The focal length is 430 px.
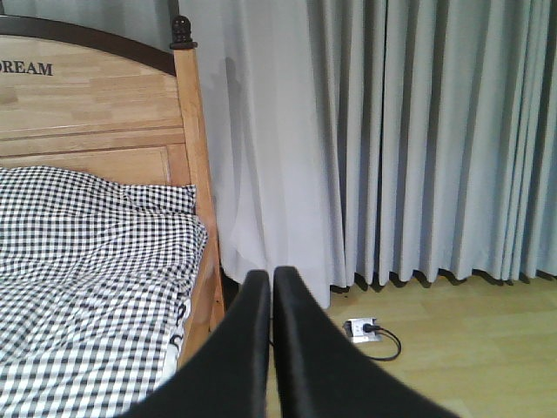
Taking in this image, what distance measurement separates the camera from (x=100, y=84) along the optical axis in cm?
137.4

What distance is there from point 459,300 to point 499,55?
96.5 cm

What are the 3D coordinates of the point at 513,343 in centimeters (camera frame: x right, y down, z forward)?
(85.1, 53.8, 152.5)

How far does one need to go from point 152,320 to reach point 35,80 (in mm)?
949

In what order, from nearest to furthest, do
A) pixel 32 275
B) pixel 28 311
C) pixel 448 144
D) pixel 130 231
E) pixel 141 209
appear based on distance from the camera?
pixel 28 311 < pixel 32 275 < pixel 130 231 < pixel 141 209 < pixel 448 144

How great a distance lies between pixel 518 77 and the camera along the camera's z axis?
1.611 meters

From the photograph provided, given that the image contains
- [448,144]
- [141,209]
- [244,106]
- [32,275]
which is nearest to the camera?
[32,275]

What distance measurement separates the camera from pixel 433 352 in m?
1.508

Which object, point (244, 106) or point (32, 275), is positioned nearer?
point (32, 275)

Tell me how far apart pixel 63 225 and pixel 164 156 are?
0.383m

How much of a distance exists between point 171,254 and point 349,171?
2.680 feet

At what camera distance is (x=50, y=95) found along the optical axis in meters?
1.375

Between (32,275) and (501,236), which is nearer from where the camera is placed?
(32,275)

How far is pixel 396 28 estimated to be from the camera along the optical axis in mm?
1535

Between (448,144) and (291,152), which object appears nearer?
(291,152)

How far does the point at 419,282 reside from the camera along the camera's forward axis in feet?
6.301

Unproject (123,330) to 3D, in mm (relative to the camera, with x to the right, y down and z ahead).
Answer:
(-265, 254, 783)

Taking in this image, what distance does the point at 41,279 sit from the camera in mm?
1006

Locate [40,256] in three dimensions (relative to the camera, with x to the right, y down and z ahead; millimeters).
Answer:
(-625, 181, 1182)

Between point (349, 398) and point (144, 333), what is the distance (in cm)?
79.7

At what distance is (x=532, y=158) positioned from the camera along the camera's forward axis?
1.689m

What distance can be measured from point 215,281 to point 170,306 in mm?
678

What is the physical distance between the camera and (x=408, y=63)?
5.292 feet
